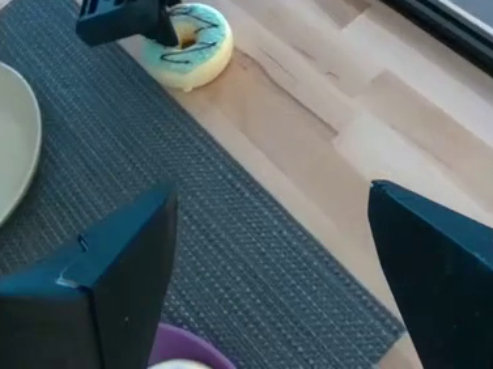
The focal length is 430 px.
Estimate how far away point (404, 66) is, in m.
0.372
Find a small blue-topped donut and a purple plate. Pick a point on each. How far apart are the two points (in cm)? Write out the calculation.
Small blue-topped donut: at (185, 66), depth ≈ 36.3 cm
Purple plate: at (179, 344), depth ≈ 28.8 cm
Gap in the image plane ≈ 20.0 cm
Depth gap = 36.3 − 28.8 = 7.5 cm
Total distance = √(gap in the image plane² + depth gap²) = √(20.0² + 7.5²) = 21.4 cm
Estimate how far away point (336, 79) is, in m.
0.374
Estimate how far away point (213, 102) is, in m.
0.379
